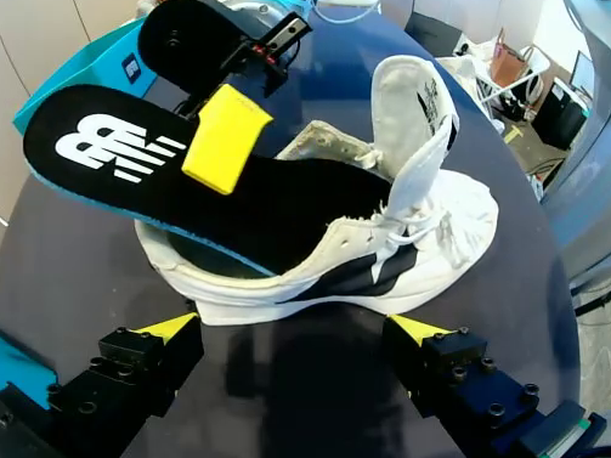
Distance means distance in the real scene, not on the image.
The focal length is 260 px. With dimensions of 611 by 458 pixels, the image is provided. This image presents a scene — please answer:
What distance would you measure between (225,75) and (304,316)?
0.185 metres

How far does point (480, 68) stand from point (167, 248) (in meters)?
1.895

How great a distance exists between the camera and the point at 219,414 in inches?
6.36

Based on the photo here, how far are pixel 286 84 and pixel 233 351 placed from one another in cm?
38.3

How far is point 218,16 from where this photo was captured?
0.112 m

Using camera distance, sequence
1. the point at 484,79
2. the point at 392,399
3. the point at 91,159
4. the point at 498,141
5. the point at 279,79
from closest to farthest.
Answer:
the point at 91,159, the point at 279,79, the point at 392,399, the point at 498,141, the point at 484,79

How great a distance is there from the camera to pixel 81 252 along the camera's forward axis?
23.2cm

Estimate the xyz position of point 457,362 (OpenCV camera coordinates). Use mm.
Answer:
(50, 44, 65)

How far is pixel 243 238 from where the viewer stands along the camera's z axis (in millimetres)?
111

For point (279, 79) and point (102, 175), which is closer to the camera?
point (102, 175)

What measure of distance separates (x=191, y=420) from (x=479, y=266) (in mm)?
304

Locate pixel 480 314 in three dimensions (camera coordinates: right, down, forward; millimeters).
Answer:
(167, 82, 194)

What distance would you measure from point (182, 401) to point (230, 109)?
0.222 meters

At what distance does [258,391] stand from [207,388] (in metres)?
0.044

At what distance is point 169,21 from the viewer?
10.7cm

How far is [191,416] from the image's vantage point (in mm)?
159

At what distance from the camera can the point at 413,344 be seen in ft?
0.280

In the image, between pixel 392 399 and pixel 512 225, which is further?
pixel 512 225

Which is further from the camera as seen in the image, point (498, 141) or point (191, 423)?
point (498, 141)

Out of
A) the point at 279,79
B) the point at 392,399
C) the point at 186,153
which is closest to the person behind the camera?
the point at 186,153

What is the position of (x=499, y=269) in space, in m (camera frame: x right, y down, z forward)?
(0.207, 0.044, 0.214)

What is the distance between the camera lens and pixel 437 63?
43.4 centimetres

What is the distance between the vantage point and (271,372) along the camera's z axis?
7.14 inches
